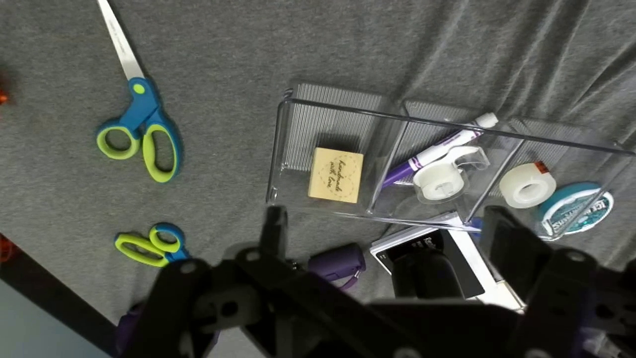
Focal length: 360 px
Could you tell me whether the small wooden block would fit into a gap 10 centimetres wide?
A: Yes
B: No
A
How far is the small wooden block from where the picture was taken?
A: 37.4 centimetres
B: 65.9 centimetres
A
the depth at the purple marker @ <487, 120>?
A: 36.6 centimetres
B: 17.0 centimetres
A
